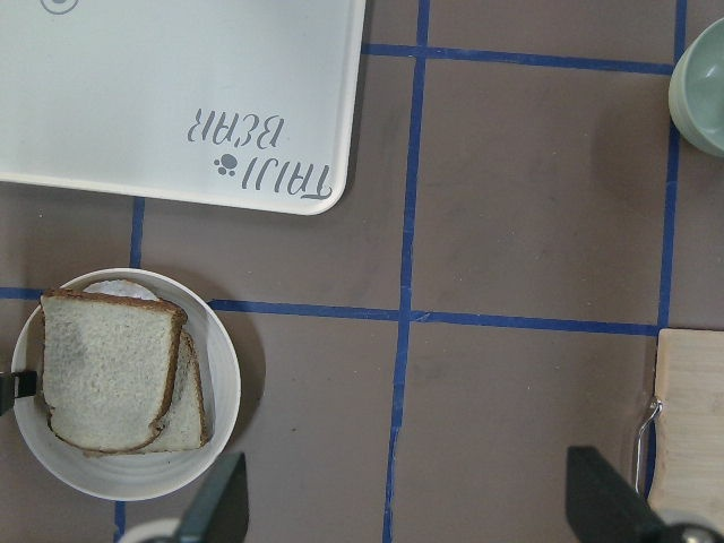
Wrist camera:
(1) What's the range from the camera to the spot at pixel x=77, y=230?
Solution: Approximately 18.5 inches
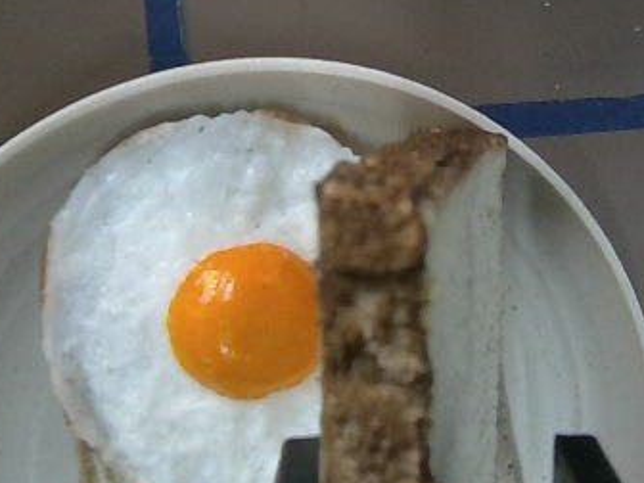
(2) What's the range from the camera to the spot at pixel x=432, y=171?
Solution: Approximately 4.7 inches
